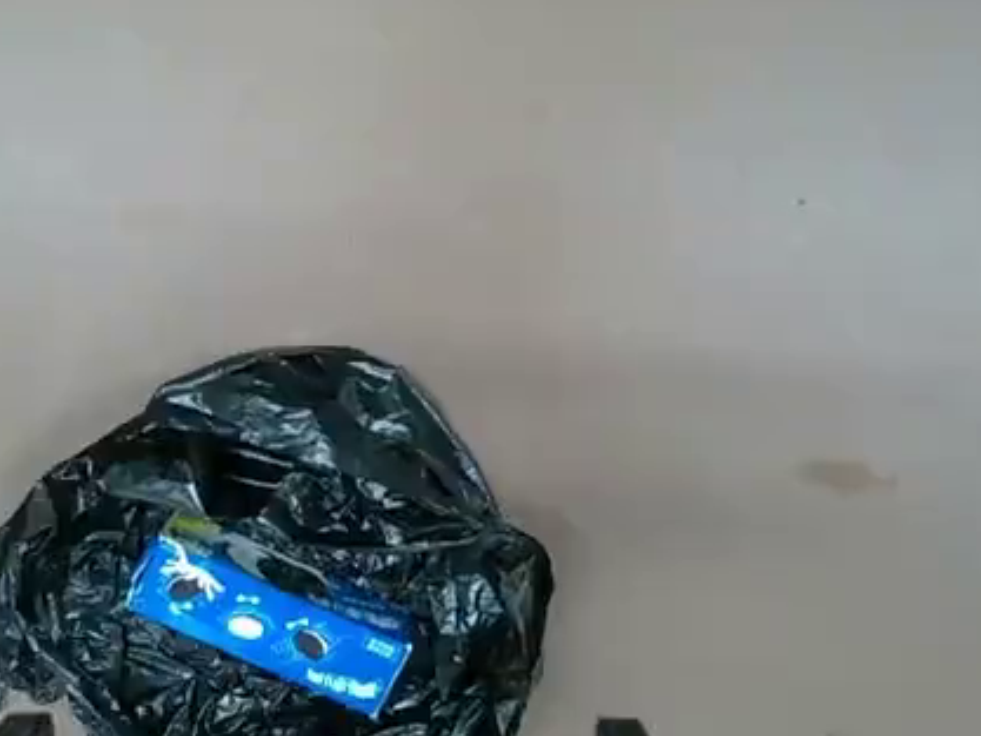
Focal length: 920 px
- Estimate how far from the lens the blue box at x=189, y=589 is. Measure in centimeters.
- about 56.5 centimeters
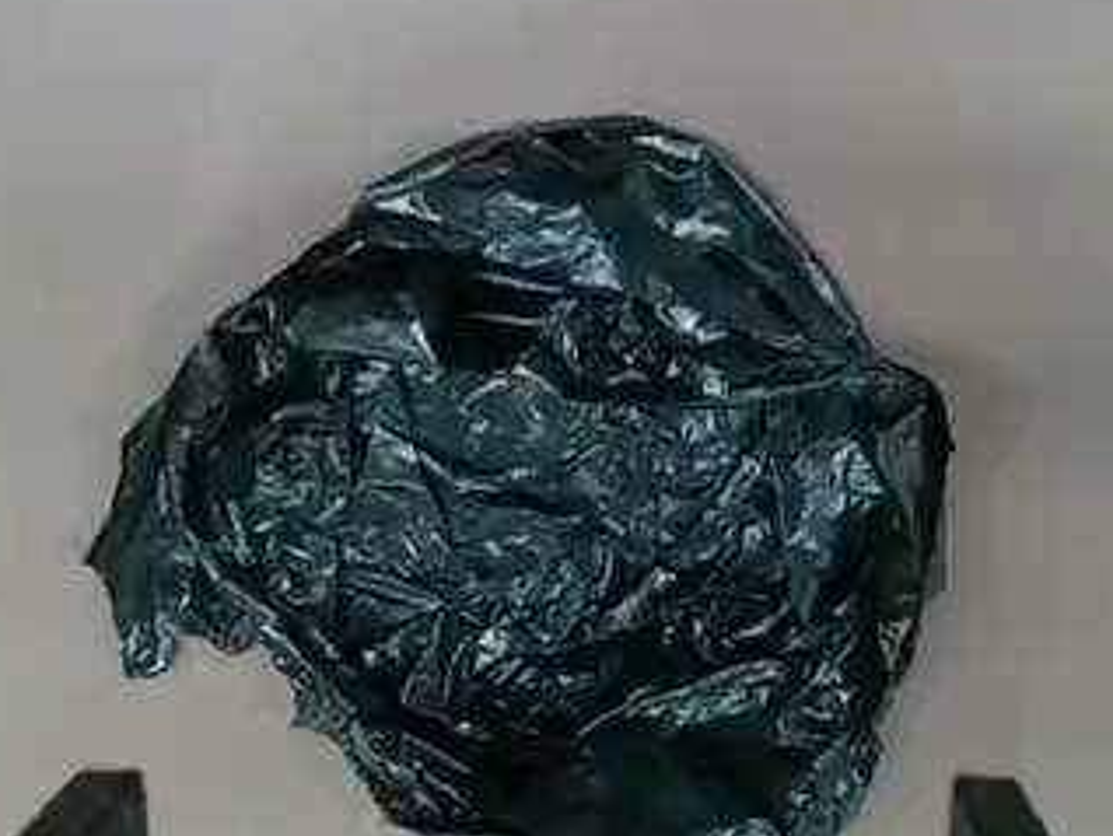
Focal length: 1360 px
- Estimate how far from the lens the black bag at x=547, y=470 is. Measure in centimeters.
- about 63.5 centimeters
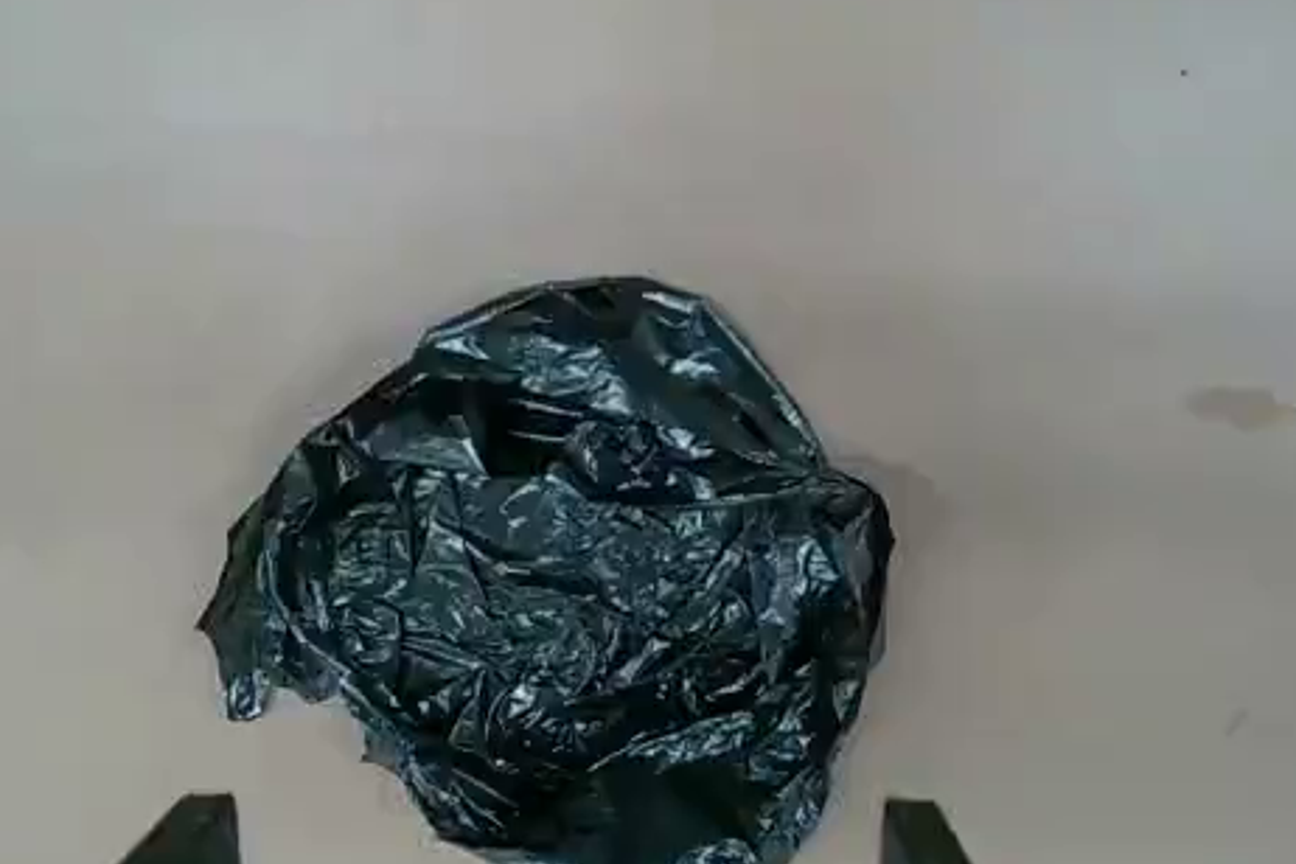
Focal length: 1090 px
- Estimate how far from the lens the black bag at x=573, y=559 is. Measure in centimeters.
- about 63.8 centimeters
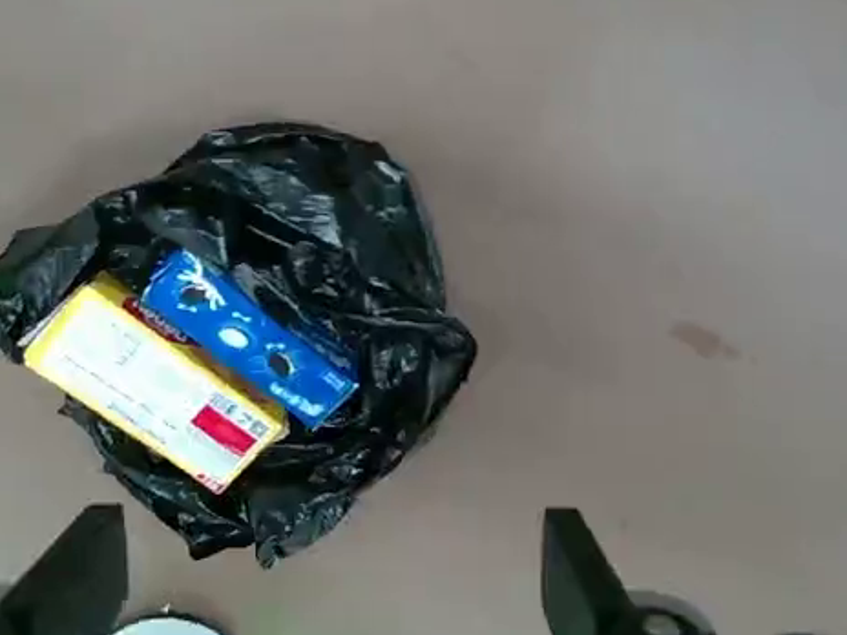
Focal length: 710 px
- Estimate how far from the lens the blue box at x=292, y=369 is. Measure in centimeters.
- about 56.3 centimeters
